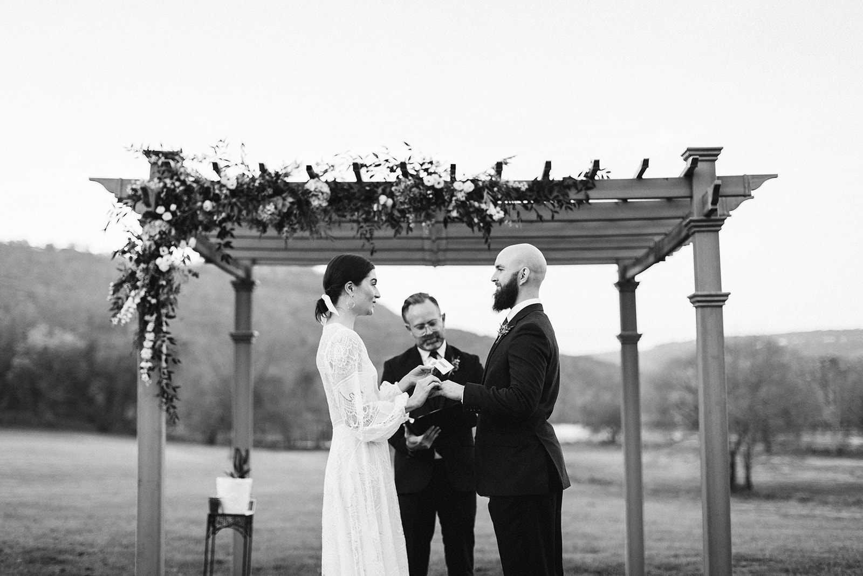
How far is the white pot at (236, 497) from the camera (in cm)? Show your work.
Opposite edges: (233, 477), (233, 514)
Real size ≈ 25.3 cm
Size in pixels = 514 - 477 = 37 px
Focal length ≈ 780 px
Distance = focal length × real size / size in pixels = 780 × 25.3 / 37 = 533.4 cm
